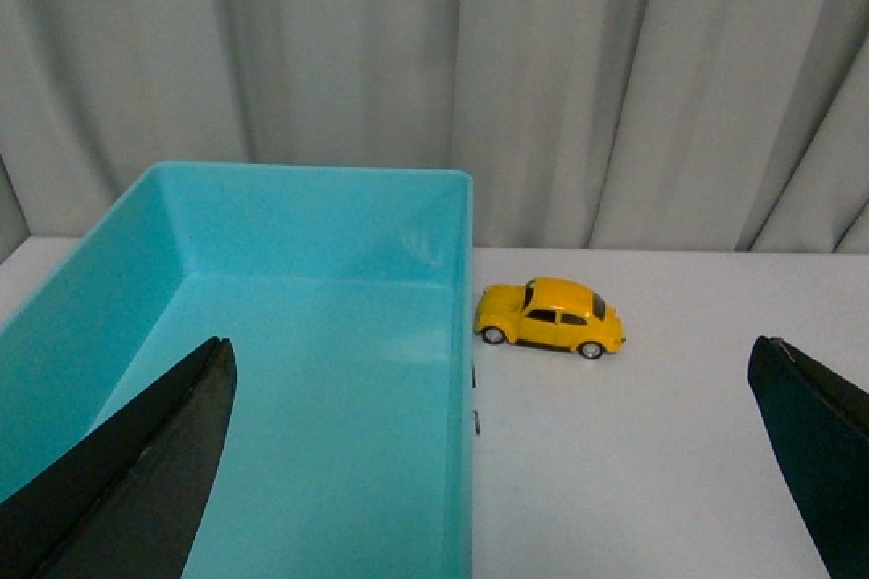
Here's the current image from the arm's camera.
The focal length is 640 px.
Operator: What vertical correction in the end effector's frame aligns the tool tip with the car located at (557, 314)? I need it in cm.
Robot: 21.7 cm down
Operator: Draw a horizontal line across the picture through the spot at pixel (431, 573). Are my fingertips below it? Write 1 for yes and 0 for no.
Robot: 0
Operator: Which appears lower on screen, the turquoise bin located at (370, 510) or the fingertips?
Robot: The turquoise bin located at (370, 510)
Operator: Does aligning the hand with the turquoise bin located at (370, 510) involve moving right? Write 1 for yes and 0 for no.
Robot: 0
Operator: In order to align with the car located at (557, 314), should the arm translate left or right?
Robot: Right
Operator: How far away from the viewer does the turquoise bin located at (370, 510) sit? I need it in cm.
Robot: Approx. 35.3 cm
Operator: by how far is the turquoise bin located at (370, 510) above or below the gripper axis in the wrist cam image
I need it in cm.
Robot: 25.2 cm down
